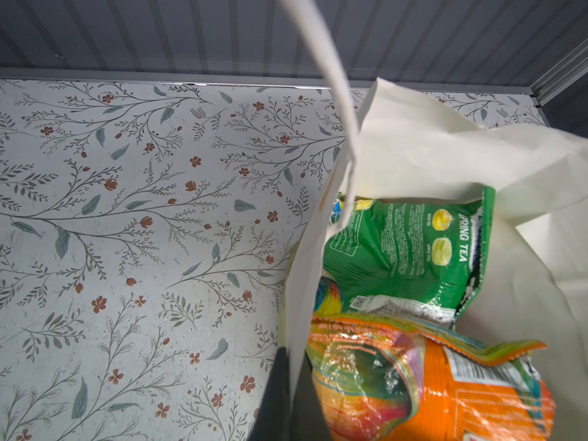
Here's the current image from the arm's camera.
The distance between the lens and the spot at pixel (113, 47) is 398 millimetres.
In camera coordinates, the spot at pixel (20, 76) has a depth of 380 millimetres.
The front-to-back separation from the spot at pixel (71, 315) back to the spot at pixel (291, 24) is 126 millimetres.
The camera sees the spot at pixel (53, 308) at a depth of 279 millimetres.
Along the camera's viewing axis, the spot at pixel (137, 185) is 345 millimetres out.
